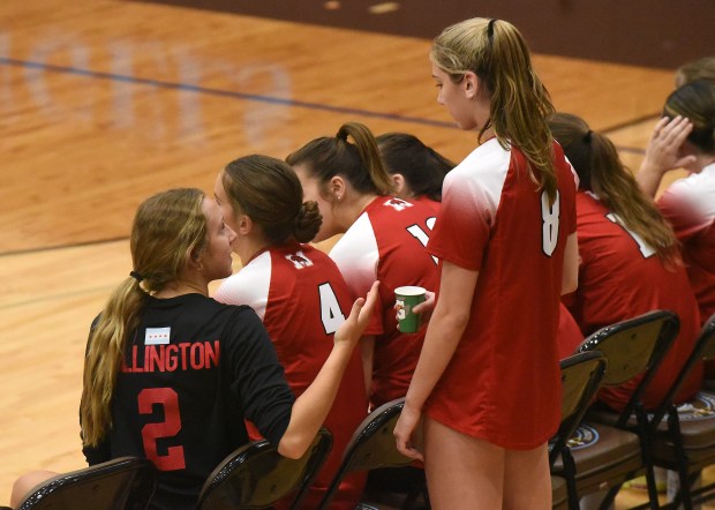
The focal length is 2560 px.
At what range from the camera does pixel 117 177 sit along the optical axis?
1675 cm

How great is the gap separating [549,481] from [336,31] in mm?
18597

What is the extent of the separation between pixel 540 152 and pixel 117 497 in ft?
3.87

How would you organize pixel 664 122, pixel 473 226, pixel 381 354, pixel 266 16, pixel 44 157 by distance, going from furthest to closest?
pixel 266 16 → pixel 44 157 → pixel 664 122 → pixel 381 354 → pixel 473 226

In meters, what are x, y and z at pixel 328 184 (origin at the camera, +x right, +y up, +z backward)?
(-0.09, 0.21, -7.58)

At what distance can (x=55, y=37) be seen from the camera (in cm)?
2423

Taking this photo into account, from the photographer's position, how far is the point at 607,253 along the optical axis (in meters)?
7.84

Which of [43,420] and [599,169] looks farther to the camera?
[43,420]

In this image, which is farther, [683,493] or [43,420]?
[43,420]

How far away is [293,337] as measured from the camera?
20.8 ft

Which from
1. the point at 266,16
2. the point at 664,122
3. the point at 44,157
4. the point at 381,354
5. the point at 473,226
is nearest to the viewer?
the point at 473,226

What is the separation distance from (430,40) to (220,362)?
18161mm

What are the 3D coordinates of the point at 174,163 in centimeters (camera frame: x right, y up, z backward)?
(-123, 62, -1720)

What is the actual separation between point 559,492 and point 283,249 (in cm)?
119

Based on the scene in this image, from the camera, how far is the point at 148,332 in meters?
5.68

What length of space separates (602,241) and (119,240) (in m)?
6.95

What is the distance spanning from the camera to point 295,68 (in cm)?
2208

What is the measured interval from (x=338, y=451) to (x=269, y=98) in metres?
14.0

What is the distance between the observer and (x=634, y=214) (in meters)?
7.93

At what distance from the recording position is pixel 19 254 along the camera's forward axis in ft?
45.8

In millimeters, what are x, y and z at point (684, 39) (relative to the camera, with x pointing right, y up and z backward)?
(2783, 1831, -21781)

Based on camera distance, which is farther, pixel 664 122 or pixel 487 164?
pixel 664 122

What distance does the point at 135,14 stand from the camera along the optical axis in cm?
2559
